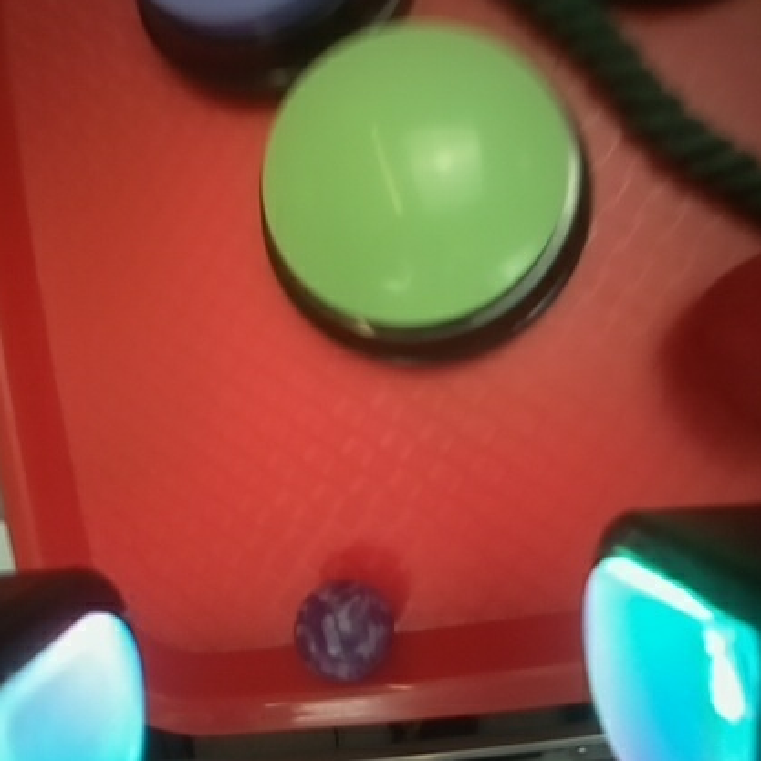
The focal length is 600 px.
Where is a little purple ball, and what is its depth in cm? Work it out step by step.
Position in the image: (345, 619)
Edges: (327, 678), (359, 583)
Size in pixels = sqrt((359 - 327)^2 + (678 - 583)^2) = 100 px
Actual size ≈ 2.5 cm
Distance = focal length * actual size / size in pixels = 600 * 2.5 / 100 = 15.0 cm
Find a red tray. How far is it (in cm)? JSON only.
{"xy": [196, 448], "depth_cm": 18.1}
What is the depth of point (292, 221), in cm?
13.8
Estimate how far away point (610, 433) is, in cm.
15.7
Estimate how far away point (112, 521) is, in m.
0.187
